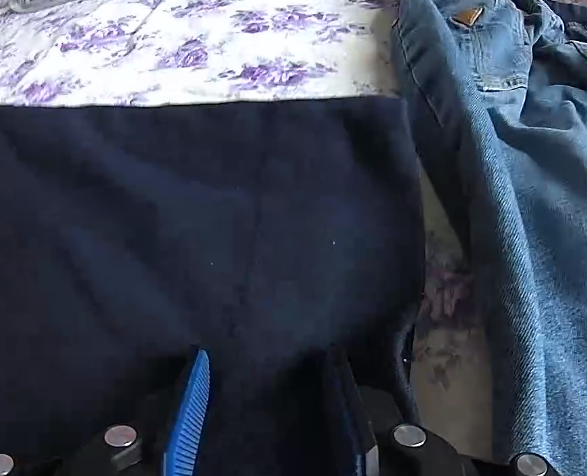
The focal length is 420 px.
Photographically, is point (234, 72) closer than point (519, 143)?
No

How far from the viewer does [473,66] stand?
0.697ft

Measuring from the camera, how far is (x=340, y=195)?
0.489 feet

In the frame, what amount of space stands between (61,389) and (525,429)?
0.428 feet

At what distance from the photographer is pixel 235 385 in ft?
0.361

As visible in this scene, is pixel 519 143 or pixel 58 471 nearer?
pixel 58 471

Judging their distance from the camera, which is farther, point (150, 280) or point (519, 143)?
point (519, 143)

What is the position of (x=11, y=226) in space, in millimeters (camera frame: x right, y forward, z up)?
(-118, 145, 6)

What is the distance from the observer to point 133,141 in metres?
0.172

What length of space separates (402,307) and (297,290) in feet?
0.108

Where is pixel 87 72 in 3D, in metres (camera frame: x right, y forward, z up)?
(-0.145, 0.253, 0.120)

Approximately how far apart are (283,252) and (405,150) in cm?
6.5

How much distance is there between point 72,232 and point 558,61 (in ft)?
0.983

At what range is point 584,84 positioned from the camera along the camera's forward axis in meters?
0.199

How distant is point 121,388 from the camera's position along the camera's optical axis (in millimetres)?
109

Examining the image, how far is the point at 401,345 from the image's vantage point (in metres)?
0.115

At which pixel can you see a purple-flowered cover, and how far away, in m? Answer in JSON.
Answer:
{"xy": [232, 39], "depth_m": 0.267}

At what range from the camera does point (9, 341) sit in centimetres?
11.5
